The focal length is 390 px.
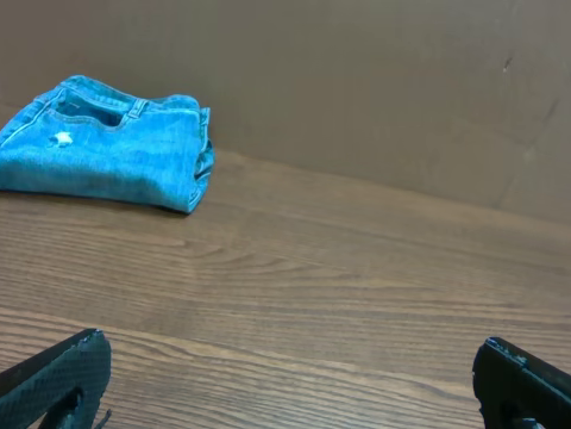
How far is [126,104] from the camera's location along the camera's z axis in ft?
1.65

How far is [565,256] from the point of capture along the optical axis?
541 mm

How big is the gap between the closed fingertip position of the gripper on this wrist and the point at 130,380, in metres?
0.21

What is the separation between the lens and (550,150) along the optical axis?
0.58 meters

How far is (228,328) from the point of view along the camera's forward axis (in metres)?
0.31

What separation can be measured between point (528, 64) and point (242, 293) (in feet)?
1.63

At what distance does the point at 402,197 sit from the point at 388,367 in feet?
1.12

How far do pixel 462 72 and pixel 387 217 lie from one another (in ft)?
0.75

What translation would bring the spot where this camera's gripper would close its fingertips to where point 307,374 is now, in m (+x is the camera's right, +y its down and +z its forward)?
(0.015, 0.086, 0.192)

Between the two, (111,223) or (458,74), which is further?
(458,74)

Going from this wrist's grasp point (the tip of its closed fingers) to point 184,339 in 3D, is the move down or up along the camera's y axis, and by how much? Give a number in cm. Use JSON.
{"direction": "down", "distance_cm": 6.0}

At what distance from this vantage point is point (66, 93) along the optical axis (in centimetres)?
48.1

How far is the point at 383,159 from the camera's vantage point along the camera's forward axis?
604 millimetres

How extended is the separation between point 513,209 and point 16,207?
0.70m

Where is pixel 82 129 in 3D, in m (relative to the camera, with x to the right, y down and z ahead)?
(-0.227, -0.095, 0.436)

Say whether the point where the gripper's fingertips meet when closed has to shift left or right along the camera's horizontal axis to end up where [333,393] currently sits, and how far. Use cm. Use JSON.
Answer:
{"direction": "right", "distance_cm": 3.4}

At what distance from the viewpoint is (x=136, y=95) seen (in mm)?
572

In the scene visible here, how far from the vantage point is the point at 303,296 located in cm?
36.2

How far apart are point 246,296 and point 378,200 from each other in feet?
0.97

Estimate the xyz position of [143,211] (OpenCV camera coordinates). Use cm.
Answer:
(-15.5, -0.3, 42.5)

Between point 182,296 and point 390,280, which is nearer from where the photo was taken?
point 182,296

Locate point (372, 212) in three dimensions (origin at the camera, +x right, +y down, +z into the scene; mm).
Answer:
(122, -2, 535)

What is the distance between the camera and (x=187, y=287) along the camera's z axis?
33.9cm

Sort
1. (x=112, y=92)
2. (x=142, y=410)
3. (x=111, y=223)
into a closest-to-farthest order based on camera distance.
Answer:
(x=142, y=410) → (x=111, y=223) → (x=112, y=92)

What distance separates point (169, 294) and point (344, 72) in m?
0.38

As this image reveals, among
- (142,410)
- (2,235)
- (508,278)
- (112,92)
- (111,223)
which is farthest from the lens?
(112,92)
